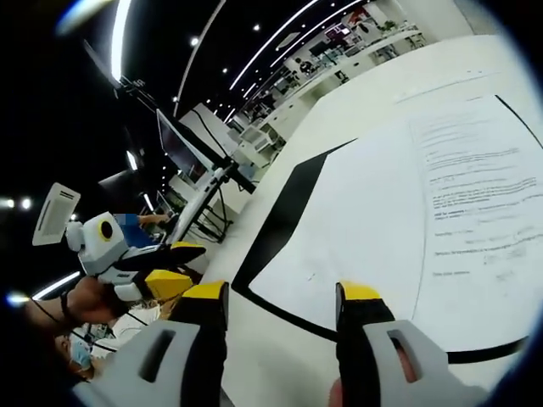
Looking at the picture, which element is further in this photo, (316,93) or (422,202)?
(316,93)

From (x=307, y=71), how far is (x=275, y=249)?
5614mm

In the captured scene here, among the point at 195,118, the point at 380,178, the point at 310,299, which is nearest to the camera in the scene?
the point at 310,299

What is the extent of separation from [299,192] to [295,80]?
215.04 inches

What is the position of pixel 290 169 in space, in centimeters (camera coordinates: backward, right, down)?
(-46.2, 3.2, -10.0)

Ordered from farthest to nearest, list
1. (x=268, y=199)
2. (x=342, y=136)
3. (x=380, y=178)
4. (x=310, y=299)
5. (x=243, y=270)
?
1. (x=268, y=199)
2. (x=342, y=136)
3. (x=243, y=270)
4. (x=380, y=178)
5. (x=310, y=299)

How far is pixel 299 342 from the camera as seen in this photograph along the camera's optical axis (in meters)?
0.138

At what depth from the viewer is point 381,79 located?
42.6cm

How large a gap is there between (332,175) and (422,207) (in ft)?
0.583

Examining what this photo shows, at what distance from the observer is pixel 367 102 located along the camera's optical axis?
1.255 ft

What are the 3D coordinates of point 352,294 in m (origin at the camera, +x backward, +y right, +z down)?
(-0.085, 0.041, 0.048)

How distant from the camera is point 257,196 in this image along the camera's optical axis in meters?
0.515

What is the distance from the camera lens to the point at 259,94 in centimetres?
449.2

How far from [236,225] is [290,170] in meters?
0.213

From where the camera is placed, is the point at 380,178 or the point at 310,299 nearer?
the point at 310,299

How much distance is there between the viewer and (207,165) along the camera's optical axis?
0.409 metres

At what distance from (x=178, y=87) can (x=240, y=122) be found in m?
2.257

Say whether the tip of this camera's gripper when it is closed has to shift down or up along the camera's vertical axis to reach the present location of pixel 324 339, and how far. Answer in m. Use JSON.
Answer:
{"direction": "down", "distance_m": 0.056}

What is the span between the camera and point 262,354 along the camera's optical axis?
0.495ft

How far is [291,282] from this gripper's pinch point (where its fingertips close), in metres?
0.077

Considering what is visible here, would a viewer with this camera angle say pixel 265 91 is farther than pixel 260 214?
Yes

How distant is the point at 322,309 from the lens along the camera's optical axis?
0.468ft

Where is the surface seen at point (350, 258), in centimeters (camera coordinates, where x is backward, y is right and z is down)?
(-15.9, 7.0, 4.9)

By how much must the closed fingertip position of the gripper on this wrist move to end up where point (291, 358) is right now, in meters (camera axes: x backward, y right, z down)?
(-0.003, 0.009, 0.085)

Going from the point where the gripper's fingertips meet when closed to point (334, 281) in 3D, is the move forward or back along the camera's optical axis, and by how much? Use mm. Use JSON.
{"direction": "forward", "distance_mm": 29}

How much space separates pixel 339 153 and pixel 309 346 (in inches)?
12.19

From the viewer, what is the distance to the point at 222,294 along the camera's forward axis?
3.33 inches
